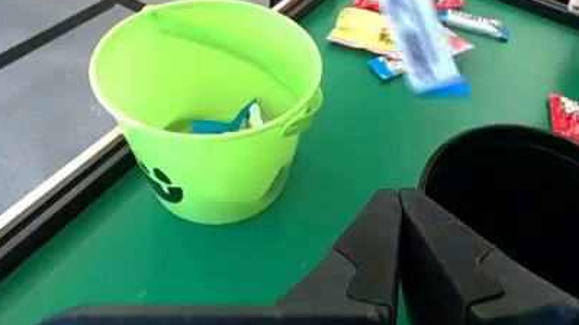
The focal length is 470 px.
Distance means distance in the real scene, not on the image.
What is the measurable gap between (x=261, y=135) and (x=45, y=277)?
7.12 inches

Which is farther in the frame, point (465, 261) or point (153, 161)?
point (153, 161)

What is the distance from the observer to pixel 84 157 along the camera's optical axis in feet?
1.292

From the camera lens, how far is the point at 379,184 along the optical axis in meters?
0.399

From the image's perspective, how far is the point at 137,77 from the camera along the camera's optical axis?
36.2 cm

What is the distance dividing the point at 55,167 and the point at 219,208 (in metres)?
1.295

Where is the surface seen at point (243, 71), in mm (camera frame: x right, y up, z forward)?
(-38, 76, 400)

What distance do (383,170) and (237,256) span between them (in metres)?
0.144

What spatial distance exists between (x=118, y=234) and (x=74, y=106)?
4.698 feet

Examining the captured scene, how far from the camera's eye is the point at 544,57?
52.3 centimetres

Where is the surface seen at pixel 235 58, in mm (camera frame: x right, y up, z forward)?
(-43, 86, 393)

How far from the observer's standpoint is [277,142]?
301 mm

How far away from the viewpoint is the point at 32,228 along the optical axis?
0.352 metres

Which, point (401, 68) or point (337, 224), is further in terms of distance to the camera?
point (401, 68)

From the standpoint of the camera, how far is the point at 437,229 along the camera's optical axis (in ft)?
0.261

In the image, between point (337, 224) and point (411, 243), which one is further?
point (337, 224)

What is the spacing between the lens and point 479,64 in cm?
50.9
